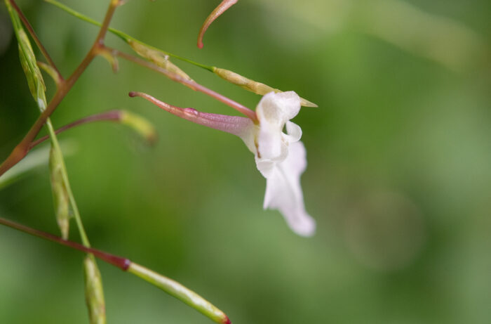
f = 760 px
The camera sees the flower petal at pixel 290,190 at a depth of 8.9 cm.
